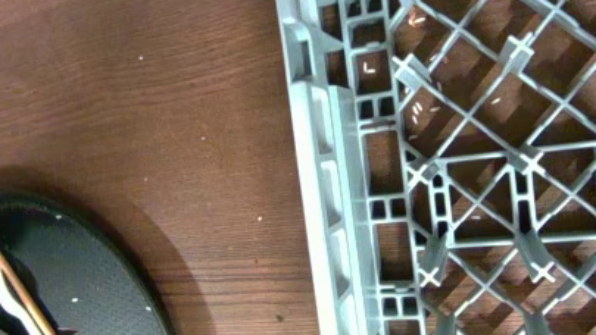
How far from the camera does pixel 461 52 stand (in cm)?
30.5

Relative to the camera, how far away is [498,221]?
30.4 centimetres

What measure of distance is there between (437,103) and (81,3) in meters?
0.307

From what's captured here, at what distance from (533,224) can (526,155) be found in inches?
1.71

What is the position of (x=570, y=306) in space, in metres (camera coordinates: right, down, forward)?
(0.174, 0.089, 0.295)

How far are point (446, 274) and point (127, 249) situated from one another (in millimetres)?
266

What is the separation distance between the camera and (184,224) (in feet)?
1.286

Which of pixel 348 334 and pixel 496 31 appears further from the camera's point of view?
pixel 496 31

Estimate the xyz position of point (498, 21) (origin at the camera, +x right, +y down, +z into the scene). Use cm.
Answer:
(12.5, -9.1, 29.6)

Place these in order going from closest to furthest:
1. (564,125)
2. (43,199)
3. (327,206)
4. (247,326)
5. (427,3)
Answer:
(327,206) → (564,125) → (427,3) → (247,326) → (43,199)

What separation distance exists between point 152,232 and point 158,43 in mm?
156

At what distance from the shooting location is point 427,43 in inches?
12.29

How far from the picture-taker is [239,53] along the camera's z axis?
0.363 m

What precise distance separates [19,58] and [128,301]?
24.1cm

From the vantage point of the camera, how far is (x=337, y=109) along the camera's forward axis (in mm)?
276

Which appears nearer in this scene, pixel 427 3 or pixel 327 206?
pixel 327 206

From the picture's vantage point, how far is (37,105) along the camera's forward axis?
0.436m

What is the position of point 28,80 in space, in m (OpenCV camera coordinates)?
(-0.242, -0.079, 0.438)

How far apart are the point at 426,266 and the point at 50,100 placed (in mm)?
349

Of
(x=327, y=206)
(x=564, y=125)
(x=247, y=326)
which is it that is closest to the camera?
(x=327, y=206)

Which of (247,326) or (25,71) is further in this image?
(25,71)

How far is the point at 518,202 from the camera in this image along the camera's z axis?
292mm

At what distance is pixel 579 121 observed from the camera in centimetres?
28.1
